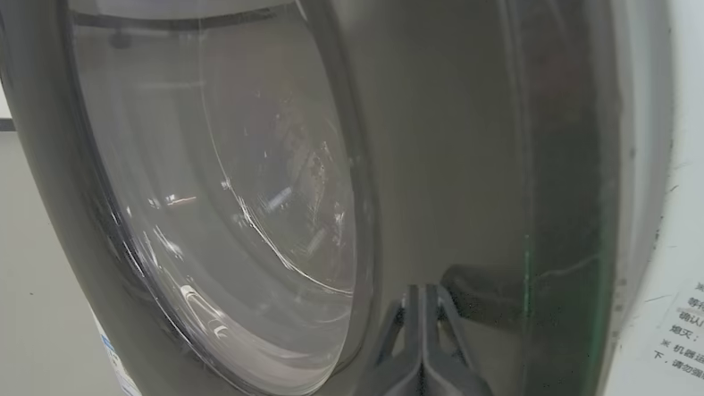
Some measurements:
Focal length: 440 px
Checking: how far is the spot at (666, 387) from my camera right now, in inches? 6.2 inches
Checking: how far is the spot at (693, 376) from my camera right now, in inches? 5.8 inches
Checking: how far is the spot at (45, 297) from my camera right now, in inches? 33.0 inches
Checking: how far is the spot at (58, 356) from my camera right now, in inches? 28.3 inches
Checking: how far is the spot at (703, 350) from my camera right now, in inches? 5.6 inches
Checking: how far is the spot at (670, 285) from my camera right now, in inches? 6.0 inches
